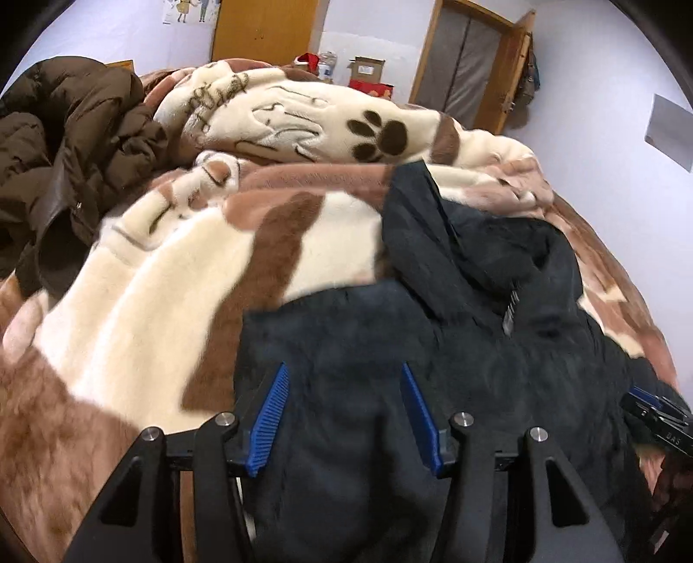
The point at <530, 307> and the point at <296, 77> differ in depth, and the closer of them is the point at <530, 307>.
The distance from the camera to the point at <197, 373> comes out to 7.4 inches.
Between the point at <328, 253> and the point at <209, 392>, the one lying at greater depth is the point at <328, 253>.
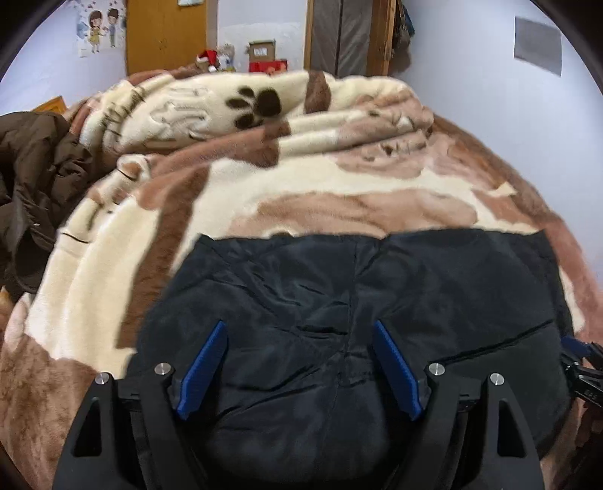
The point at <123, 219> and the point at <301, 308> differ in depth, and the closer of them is the point at <301, 308>.
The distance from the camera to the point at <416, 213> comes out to 12.6 inches.
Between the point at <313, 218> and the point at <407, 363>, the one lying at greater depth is the point at <313, 218>.
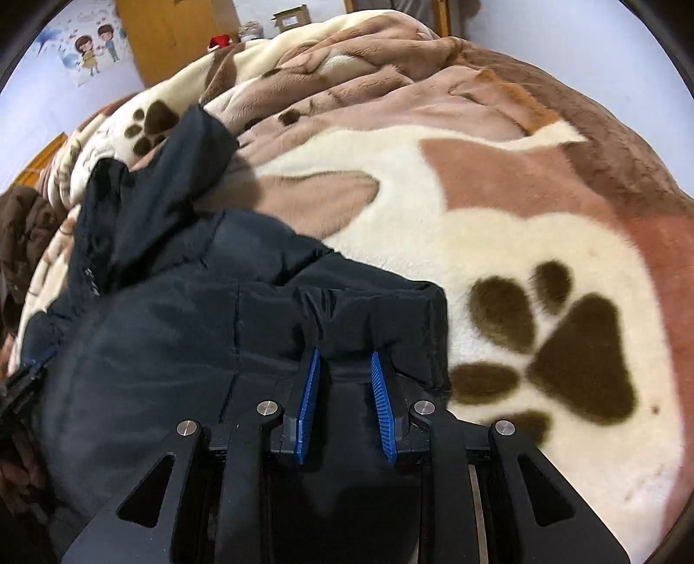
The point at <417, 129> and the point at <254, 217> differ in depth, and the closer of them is the point at <254, 217>.
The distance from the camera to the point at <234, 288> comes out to 5.0 inches.
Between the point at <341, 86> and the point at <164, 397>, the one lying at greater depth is the point at <341, 86>.
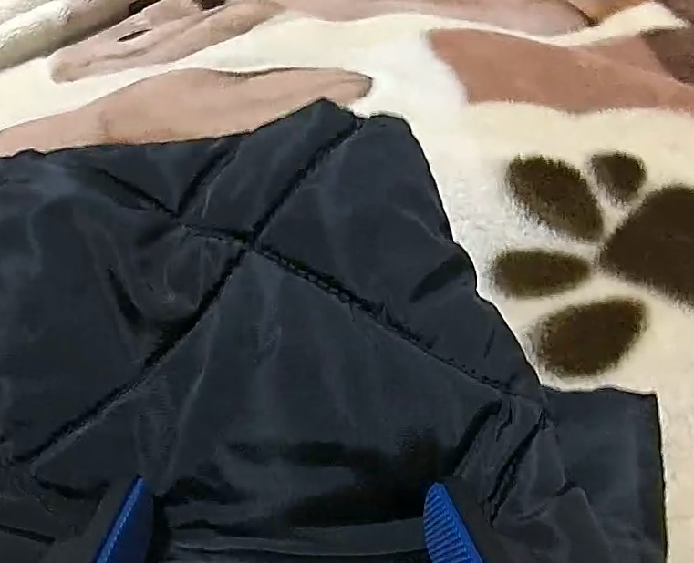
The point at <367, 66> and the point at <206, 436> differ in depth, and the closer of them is the point at <206, 436>.
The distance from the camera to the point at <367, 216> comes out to 5.3 inches.
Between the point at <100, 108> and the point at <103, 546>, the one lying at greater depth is the point at <100, 108>.
